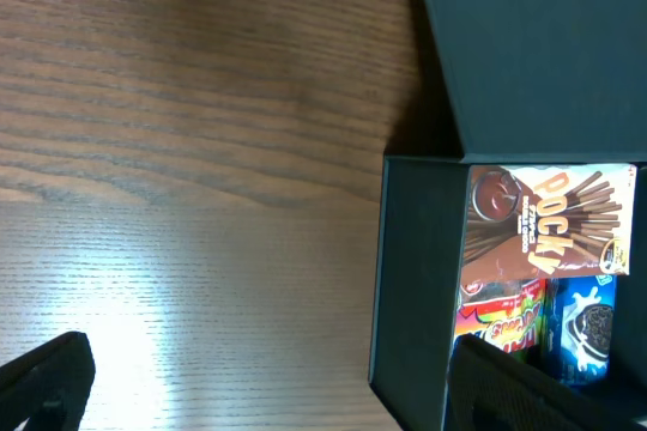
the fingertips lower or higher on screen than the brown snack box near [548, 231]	lower
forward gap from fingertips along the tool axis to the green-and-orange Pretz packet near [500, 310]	14.2 centimeters
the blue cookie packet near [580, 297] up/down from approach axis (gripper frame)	down: 10.5 centimeters
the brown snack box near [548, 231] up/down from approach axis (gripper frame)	down: 4.3 centimeters
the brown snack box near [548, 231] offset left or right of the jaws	right: 17.6 centimeters
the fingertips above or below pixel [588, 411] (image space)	above
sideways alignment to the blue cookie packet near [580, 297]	right: 22.8 centimeters
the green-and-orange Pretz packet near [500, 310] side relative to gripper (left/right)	right
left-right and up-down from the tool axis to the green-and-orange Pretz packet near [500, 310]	right: 16.2 centimeters, then down: 10.5 centimeters
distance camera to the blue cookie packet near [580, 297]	28.0 centimeters
